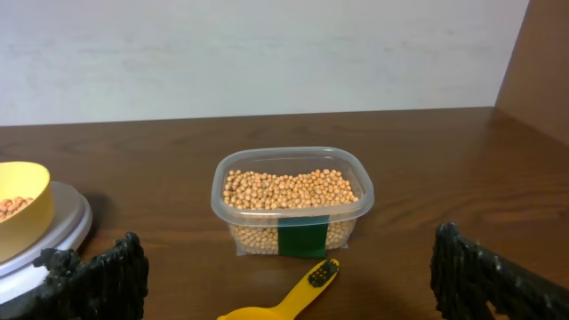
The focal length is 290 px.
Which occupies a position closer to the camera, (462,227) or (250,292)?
(250,292)

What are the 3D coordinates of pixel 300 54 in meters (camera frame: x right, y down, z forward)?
(0.036, -0.204, 0.567)

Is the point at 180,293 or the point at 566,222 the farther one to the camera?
the point at 566,222

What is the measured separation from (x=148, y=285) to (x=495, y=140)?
1.946 feet

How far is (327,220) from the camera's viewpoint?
0.253 m

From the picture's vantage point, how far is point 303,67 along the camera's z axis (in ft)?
1.902

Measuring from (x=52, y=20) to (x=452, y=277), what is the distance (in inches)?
26.21

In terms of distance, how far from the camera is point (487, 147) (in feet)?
1.632

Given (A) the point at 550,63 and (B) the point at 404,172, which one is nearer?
(B) the point at 404,172

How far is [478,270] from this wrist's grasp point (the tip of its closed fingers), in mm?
55

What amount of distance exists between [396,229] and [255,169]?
0.178 meters

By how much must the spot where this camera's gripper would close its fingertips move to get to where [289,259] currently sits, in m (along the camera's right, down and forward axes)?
(0.008, 0.070, 0.205)

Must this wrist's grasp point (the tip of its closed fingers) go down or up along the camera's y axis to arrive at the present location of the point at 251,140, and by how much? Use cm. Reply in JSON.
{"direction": "up", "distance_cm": 6.7}

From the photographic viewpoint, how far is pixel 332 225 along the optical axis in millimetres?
274

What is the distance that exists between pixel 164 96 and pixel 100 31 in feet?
0.496

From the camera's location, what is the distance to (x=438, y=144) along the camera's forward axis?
1.659 feet

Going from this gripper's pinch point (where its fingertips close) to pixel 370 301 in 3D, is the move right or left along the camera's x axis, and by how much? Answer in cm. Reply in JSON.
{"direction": "right", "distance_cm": 8.0}

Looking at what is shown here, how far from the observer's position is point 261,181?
0.331 m

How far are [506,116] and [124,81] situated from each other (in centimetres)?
78.6

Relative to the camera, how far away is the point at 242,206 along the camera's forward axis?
0.940 feet

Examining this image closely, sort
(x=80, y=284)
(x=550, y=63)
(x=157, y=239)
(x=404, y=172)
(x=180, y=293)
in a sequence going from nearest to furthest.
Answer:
(x=80, y=284), (x=180, y=293), (x=157, y=239), (x=404, y=172), (x=550, y=63)

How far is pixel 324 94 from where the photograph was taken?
61.4 centimetres

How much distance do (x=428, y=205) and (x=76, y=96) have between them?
0.651 m

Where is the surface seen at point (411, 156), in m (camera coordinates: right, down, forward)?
(0.212, -0.003, 0.471)

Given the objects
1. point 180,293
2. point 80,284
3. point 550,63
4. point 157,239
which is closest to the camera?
point 80,284

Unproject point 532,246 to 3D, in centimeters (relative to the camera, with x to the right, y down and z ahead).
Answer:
(27.0, 9.5, 30.7)

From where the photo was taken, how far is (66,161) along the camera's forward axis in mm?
473
